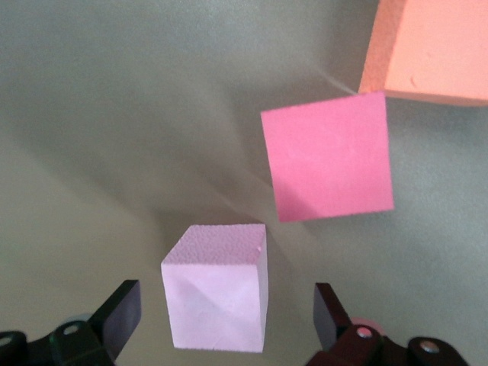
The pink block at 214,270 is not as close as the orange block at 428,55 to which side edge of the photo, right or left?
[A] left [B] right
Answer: B
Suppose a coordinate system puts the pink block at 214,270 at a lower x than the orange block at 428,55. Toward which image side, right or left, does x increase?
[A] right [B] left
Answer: A
